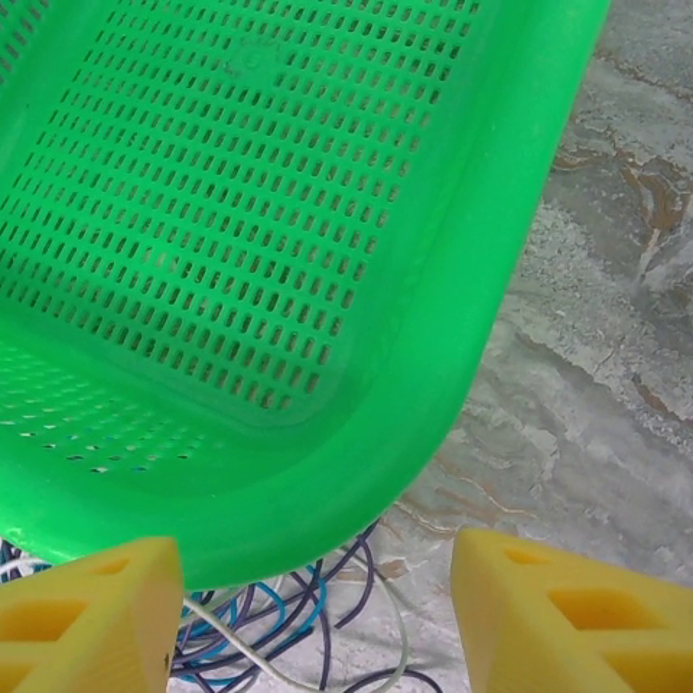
> Can you confirm the jaws are lined up with the green basket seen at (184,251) to within 0.03 m?
no
> Question for the scene: gripper goes 0.37 m ahead in its facing direction — is the green basket still beyond it?
no
